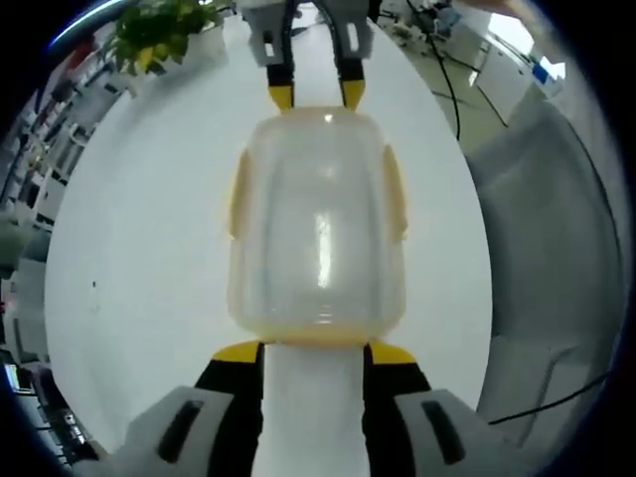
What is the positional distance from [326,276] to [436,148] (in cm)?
22.7

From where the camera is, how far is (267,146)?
0.197 m

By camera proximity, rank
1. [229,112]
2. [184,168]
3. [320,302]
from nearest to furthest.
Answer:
[320,302]
[184,168]
[229,112]

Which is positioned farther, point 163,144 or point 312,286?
point 163,144

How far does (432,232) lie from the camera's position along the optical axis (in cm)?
19.5

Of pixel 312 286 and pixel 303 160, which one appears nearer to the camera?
pixel 312 286

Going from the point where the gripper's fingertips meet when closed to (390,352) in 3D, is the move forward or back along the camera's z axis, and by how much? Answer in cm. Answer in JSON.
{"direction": "back", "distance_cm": 3.2}

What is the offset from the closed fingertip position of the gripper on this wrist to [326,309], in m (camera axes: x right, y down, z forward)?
(0.013, 0.000, 0.039)

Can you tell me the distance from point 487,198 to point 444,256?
133mm

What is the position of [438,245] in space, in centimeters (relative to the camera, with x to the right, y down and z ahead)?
(13.0, -0.1, 19.1)

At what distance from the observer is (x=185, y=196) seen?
0.750 feet

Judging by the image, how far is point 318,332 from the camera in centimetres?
16.3

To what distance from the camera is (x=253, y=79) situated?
29.3 cm

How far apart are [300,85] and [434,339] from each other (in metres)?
0.399

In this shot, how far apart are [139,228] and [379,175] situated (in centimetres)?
32.2

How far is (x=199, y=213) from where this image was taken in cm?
21.9

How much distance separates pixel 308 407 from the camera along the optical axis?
0.519 ft

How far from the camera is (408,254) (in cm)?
19.1

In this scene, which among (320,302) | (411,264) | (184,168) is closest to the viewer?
(320,302)

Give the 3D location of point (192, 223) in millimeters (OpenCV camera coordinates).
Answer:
(-144, -28, 217)

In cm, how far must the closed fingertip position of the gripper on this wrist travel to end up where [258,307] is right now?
6.1

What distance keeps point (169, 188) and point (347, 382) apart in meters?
0.322

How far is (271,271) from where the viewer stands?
0.172m

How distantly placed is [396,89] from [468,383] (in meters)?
0.436

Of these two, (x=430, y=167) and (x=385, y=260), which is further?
(x=430, y=167)

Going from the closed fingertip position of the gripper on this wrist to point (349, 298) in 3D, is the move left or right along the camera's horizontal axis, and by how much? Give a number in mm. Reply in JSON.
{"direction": "right", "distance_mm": 31}

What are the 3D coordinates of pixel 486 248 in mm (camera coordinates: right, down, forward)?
(204, 2, 186)
